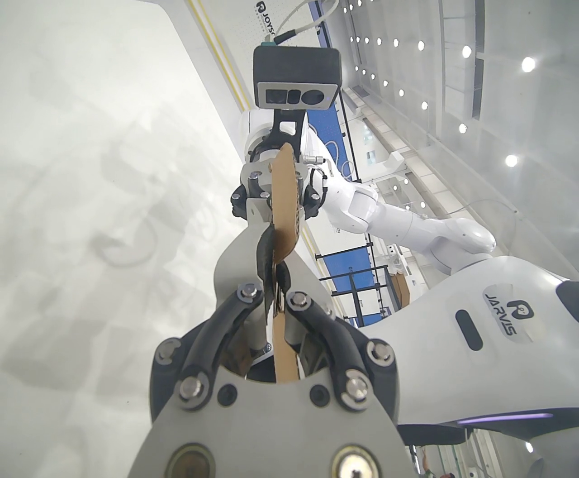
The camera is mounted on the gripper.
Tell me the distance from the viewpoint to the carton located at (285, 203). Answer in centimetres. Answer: 12.3 cm
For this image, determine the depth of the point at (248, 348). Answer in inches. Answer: 3.4 in
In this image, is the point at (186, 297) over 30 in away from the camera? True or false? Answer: false
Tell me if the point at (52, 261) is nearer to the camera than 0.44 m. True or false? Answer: true
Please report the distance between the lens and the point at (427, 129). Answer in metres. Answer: 4.799 m
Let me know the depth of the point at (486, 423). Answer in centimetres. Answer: 30.5 cm
